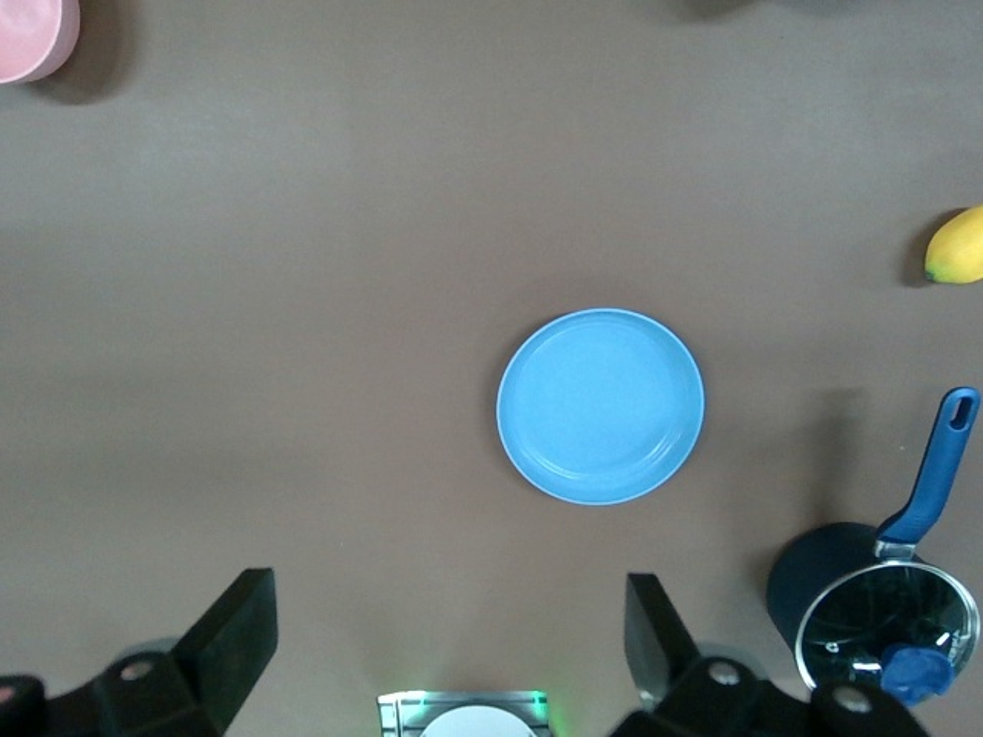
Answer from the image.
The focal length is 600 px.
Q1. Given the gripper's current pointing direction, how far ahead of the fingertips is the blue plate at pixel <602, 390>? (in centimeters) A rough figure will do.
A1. 42 centimeters.

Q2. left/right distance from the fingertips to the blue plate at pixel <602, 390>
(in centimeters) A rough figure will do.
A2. Roughly 12 centimeters to the right.

